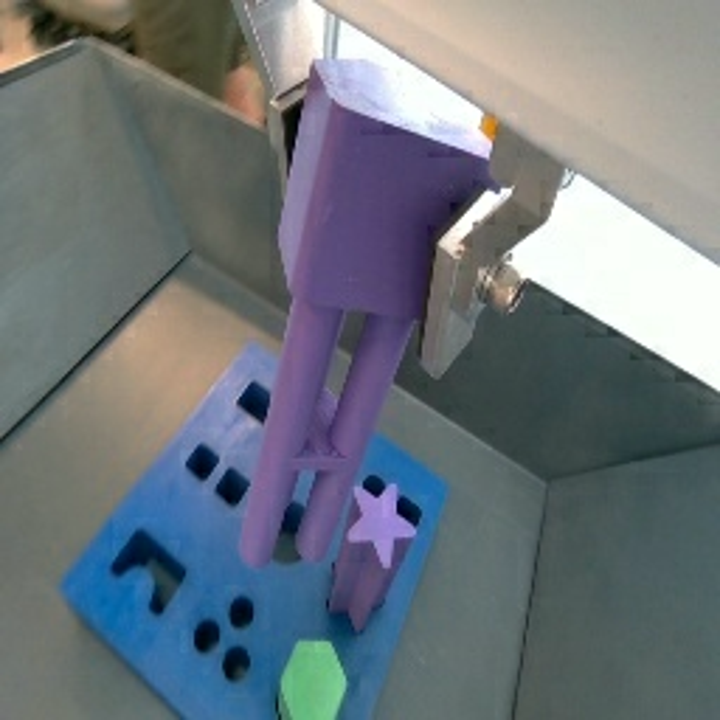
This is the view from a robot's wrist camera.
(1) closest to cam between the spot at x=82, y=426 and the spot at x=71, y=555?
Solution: The spot at x=71, y=555 is the nearer one.
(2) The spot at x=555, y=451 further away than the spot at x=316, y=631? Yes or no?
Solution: Yes.
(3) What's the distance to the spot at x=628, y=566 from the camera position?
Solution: Around 15 inches.
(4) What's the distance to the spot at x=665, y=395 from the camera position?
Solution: 16 inches or so.
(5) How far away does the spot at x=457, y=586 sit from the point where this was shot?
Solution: Estimated at 16 inches.
